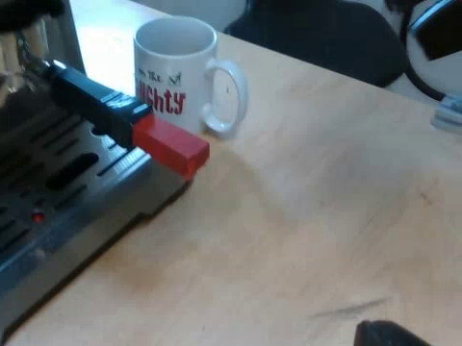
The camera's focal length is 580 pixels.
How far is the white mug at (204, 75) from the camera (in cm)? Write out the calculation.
True size: about 10.4 cm
Edge pixels: (136, 75), (243, 75)
Size in the image = 243 - 136 = 107 px
Distance from the camera = focal length * true size / size in the image = 580 * 10.4 / 107 = 56.4 cm
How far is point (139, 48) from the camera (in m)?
0.547
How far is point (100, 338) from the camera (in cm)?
43.4
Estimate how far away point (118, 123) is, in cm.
35.5
